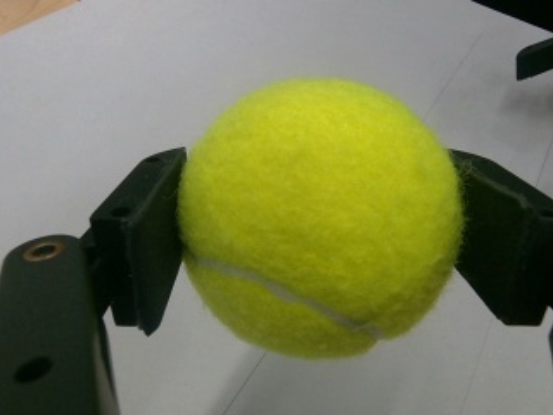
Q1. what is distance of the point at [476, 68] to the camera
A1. It's 33.5 centimetres away.

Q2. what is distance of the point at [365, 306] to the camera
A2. It's 8.0 centimetres away.

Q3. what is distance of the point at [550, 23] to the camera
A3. It's 48.0 centimetres away.

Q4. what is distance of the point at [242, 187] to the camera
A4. It's 8.1 centimetres away.

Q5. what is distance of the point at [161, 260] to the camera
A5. It's 8.9 centimetres away.

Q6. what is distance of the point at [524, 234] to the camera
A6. It's 7.6 centimetres away.

